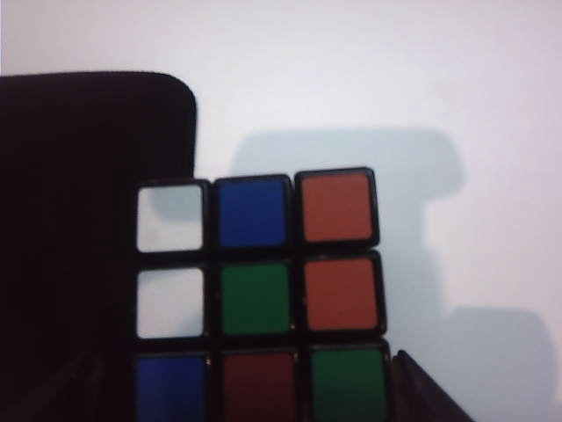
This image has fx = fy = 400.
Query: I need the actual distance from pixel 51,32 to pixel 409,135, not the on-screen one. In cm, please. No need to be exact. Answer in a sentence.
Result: The vector from pixel 51,32 to pixel 409,135 has a length of 15 centimetres.
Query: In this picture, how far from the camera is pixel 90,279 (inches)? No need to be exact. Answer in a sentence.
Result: Pixel 90,279 is at a depth of 6 inches.
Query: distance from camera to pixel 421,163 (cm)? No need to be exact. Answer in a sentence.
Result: Relative to the camera, pixel 421,163 sits at a depth of 15 centimetres.
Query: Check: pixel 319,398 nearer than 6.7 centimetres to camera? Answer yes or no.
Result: No
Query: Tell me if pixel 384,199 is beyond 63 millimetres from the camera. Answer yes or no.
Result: Yes
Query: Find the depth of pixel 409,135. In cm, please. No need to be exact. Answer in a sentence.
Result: Measured from the camera, pixel 409,135 is 15 centimetres away.
